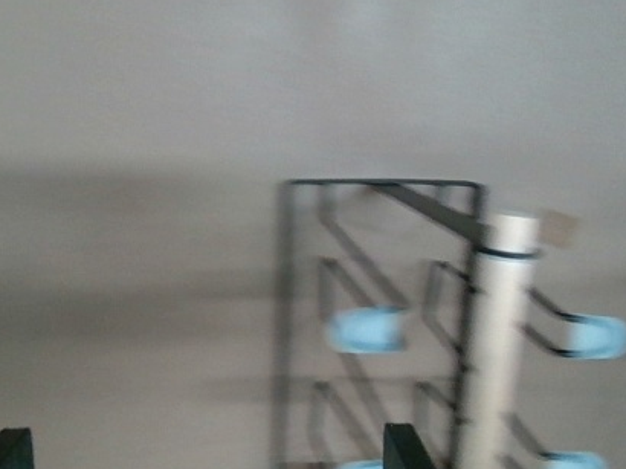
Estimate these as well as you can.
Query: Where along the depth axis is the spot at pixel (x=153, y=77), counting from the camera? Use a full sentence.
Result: From the lens, the spot at pixel (x=153, y=77) is about 359 millimeters away.
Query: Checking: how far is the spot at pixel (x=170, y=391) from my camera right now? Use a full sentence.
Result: The spot at pixel (x=170, y=391) is at a depth of 411 millimeters.
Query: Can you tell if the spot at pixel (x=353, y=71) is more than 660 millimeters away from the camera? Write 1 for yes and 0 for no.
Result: 0
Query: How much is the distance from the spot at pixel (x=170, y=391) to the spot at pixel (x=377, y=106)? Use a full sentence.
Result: Taking depth into account, the spot at pixel (x=170, y=391) and the spot at pixel (x=377, y=106) are 241 millimeters apart.
